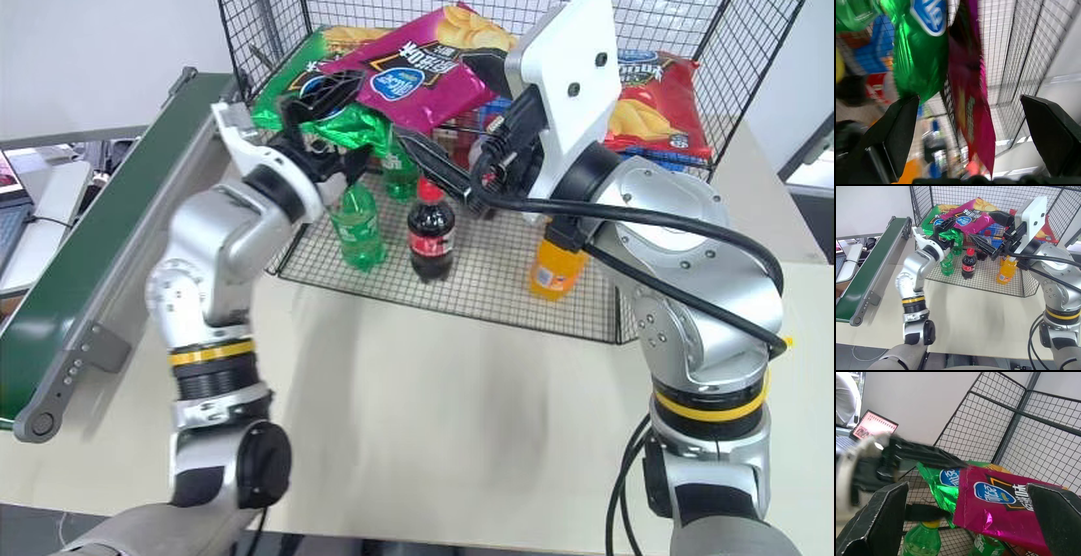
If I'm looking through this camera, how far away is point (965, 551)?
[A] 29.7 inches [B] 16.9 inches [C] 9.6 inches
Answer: B
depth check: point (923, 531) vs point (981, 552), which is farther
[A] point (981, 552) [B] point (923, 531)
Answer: A
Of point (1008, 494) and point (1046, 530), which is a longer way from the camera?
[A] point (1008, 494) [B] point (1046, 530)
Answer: A
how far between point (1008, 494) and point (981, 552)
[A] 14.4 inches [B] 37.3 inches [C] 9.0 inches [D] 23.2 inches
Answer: C
